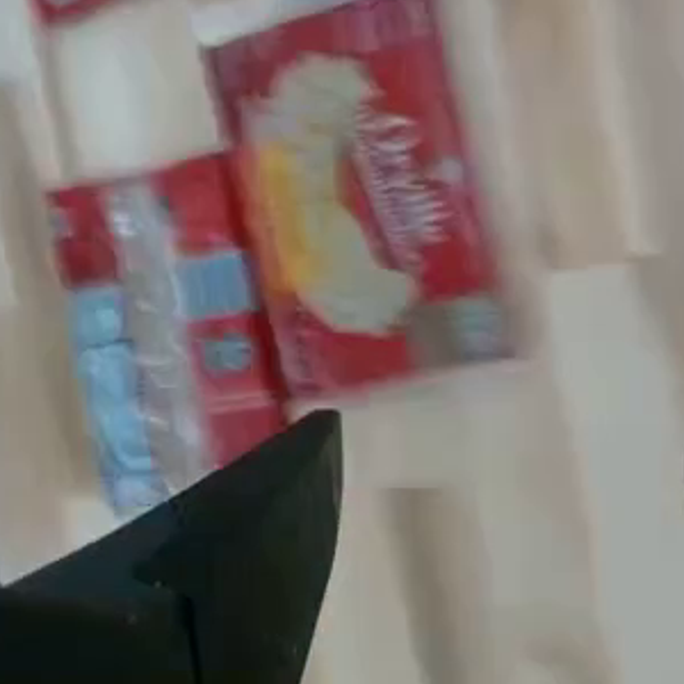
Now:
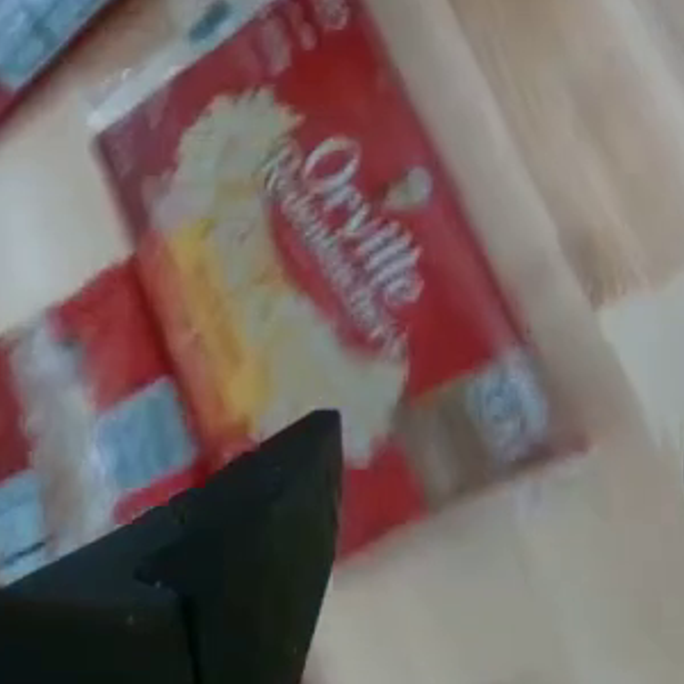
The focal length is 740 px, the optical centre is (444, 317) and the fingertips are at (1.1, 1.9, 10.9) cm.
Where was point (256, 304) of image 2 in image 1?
[319, 215]
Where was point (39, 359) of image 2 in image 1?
[134, 206]
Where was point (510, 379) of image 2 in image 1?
[484, 306]
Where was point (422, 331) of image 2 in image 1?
[434, 265]
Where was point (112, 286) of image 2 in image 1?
[204, 167]
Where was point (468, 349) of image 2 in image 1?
[462, 283]
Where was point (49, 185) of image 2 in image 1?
[148, 58]
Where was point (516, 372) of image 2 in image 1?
[489, 302]
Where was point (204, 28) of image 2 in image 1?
out of view
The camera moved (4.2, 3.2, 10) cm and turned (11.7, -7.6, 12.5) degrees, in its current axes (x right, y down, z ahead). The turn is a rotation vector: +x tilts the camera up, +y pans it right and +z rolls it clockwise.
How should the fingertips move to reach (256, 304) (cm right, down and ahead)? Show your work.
Match in image 1: (319, 215)
Lens distortion: small
Corrected for the turn = (319, 215) rotated by (-11.7, 7.6, -12.5) degrees = (416, 385)
Disparity in x = 416 - 256 = 160 px
Pixels from centre = 416 - 444 = -28 px
Depth = (focal length · move right - pixels from centre · move ahead) / disparity = (740 · 4.2 - (-28) · 10) / 160 = (3108 - (-280)) / 160 = 3388 / 160 = 21.2 cm
Right of the camera = (x - centre x) · depth / focal length = (256 - 444) · 21.2 / 740 = -5.4 cm
Down from the camera = (y - centre y) · depth / focal length = (304 - 317) · 21.2 / 740 = -0.4 cm
Offset = (right, down, depth) - fingertips = (-5.4, -0.4, 21.2) - (1.1, 1.9, 10.9) = (-6.5, -2.3, 10.3) cm
Between the fingers? no
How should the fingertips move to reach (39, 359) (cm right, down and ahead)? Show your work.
Match in image 1: (134, 206)
Lens distortion: small
Corrected for the turn = (134, 206) rotated by (-11.7, 7.6, -12.5) degrees = (244, 415)
Disparity in x = 244 - 39 = 205 px
Pixels from centre = 244 - 444 = -200 px
Depth = (focal length · move right - pixels from centre · move ahead) / disparity = (740 · 4.2 - (-200) · 10) / 205 = (3108 - (-2000)) / 205 = 5108 / 205 = 24.9 cm
Right of the camera = (x - centre x) · depth / focal length = (39 - 444) · 24.9 / 740 = -13.6 cm
Down from the camera = (y - centre y) · depth / focal length = (359 - 317) · 24.9 / 740 = 1.4 cm
Offset = (right, down, depth) - fingertips = (-13.6, 1.4, 24.9) - (1.1, 1.9, 10.9) = (-14.7, -0.5, 14.0) cm
Between the fingers? no
